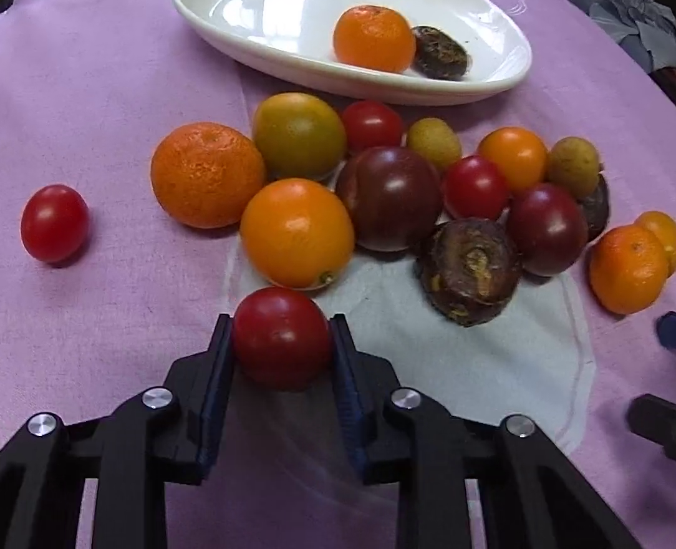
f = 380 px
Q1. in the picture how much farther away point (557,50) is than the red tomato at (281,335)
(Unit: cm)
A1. 17.7 centimetres

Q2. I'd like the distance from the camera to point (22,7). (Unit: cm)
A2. 21.8 centimetres

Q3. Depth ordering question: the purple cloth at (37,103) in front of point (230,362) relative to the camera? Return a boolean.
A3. False

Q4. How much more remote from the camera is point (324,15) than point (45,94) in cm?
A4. 6.8 centimetres

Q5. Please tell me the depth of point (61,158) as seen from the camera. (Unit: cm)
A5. 14.7 centimetres

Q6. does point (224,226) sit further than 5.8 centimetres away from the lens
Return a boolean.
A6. True

